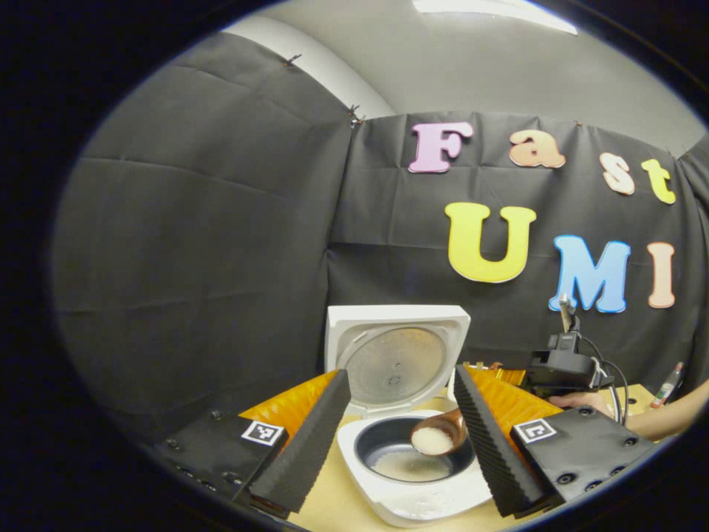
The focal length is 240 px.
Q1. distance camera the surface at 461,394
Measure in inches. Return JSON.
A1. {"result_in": 4.5}

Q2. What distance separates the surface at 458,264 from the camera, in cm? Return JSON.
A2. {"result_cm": 80.6}

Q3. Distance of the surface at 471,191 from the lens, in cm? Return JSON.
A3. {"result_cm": 81.5}

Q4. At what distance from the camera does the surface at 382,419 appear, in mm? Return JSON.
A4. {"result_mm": 356}

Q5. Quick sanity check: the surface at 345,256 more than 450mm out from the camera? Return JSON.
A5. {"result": true}

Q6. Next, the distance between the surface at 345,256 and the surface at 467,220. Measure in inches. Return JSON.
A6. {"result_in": 21.1}

